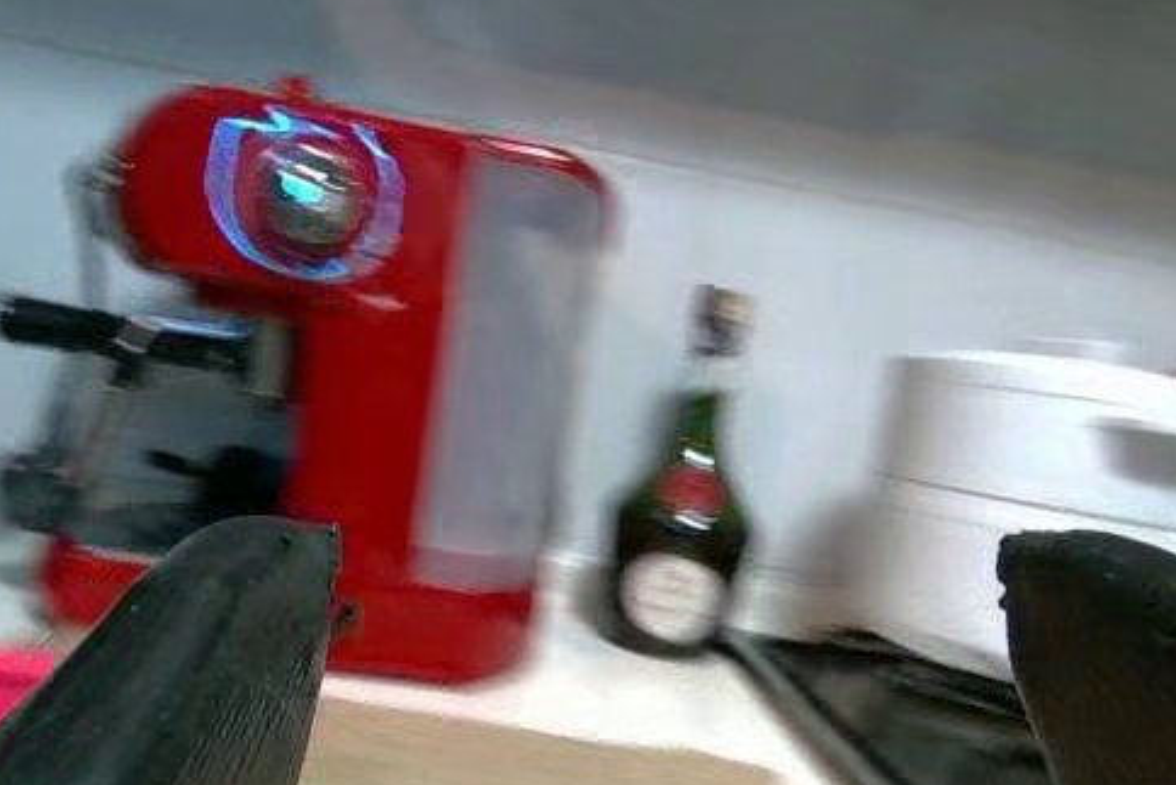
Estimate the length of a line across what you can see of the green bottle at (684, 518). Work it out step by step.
Physical span: about 24.4 cm
Opposite edges: (647, 653), (746, 297)
Span in the image = sqrt((746 - 647)^2 + (653 - 297)^2) = 370 px
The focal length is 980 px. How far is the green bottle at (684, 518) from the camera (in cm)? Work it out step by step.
Distance from the camera = focal length * physical span / span in the image = 980 * 24.4 / 370 = 64.6 cm
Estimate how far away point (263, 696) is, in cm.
7.8
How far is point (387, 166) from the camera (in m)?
0.47
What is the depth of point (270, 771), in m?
0.08
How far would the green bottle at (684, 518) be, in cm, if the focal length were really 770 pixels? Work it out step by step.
Distance from the camera = focal length * physical span / span in the image = 770 * 24.4 / 370 = 50.8 cm
